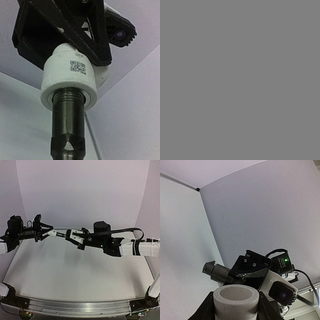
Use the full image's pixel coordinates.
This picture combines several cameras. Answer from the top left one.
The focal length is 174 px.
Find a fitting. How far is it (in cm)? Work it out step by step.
Pixel: (69, 85)
Opposite edges: (42, 77), (95, 75)
Span in the image = √((95 − 42)² + (77 − 75)²) = 53 px
Actual span ≈ 3.4 cm
Depth = focal length × actual span ÷ span in the image = 174 × 3.4 ÷ 53 = 11.2 cm
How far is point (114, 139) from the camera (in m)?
0.681
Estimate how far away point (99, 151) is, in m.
0.711
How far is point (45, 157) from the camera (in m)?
0.479
